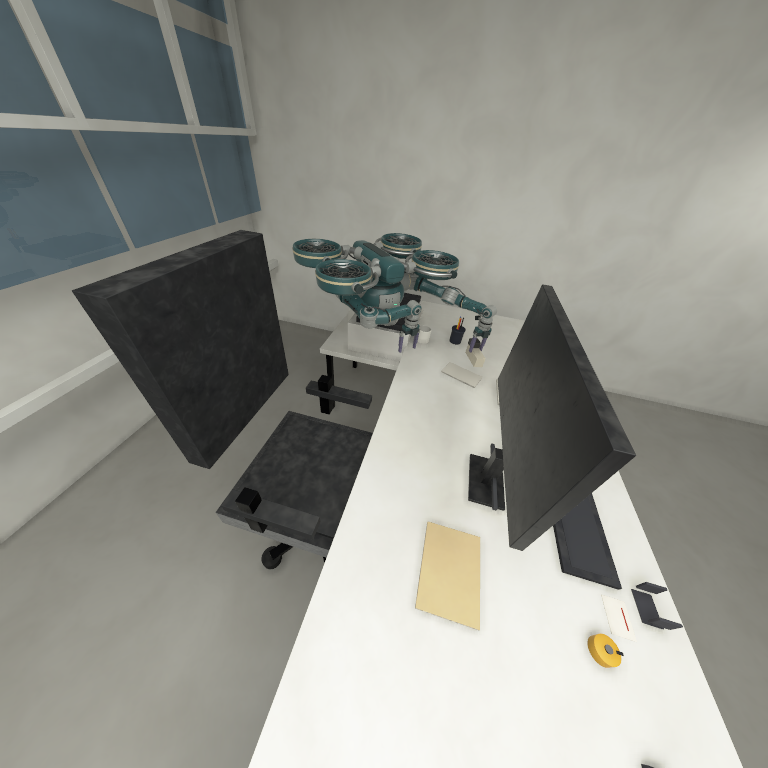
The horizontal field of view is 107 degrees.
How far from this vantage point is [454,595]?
2.825 feet

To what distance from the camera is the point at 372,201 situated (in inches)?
94.34

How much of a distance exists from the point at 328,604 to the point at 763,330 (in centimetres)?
369.8

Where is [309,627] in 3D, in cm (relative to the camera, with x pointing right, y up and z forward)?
(-21.0, -68.5, 78.9)

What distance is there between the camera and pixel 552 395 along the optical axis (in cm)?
70.1

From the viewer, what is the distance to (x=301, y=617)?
4.581ft

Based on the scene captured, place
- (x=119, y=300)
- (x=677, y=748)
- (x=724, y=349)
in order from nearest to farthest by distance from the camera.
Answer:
(x=119, y=300), (x=677, y=748), (x=724, y=349)

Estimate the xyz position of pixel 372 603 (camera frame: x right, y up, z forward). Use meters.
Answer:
(-0.034, -0.658, 0.841)

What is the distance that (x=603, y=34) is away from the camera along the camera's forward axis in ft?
5.187

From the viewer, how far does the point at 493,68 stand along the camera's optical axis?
176.2 cm

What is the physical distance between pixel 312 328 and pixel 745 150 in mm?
3575

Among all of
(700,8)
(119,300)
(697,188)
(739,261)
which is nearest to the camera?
(119,300)

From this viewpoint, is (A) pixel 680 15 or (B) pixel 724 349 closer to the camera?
(A) pixel 680 15

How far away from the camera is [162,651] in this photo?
126.9 centimetres

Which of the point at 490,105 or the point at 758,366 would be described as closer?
the point at 490,105

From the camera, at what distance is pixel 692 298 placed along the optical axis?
225.2 centimetres

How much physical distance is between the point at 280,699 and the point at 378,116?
3.047 m

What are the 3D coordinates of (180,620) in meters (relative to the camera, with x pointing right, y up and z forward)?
(-0.980, -1.139, 1.351)

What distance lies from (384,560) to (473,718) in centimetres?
40.2

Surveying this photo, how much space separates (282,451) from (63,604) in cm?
131.0

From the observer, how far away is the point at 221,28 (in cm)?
196.1

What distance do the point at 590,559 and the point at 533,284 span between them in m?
2.213

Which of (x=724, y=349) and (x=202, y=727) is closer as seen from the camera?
(x=202, y=727)
